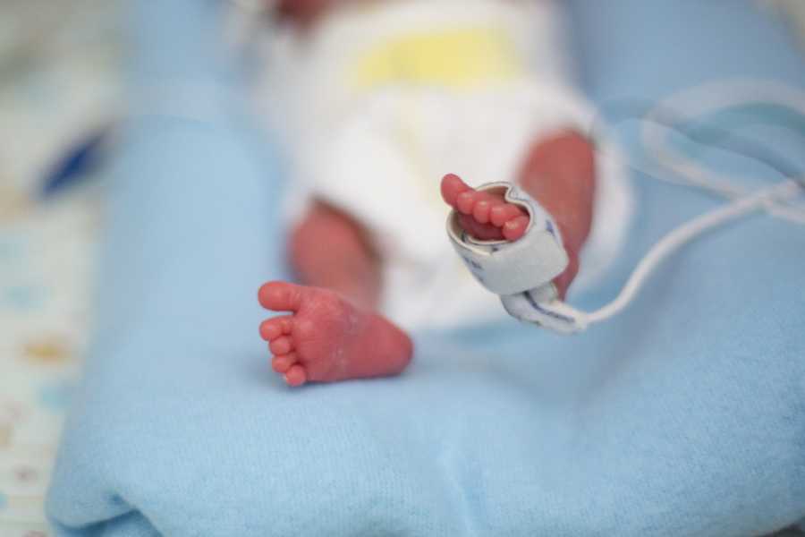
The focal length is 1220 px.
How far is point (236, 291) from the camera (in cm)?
45.6
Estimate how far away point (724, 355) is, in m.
0.378
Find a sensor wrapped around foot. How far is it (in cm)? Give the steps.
Pixel: (521, 264)
Edges: (478, 189), (567, 332)
Size in pixels = √((567 - 478)² + (332 - 189)²) = 168 px
Actual size ≈ 5.0 cm
Depth = focal length × actual size / size in pixels = 1220 × 5.0 / 168 = 36.3 cm
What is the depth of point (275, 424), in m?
0.370
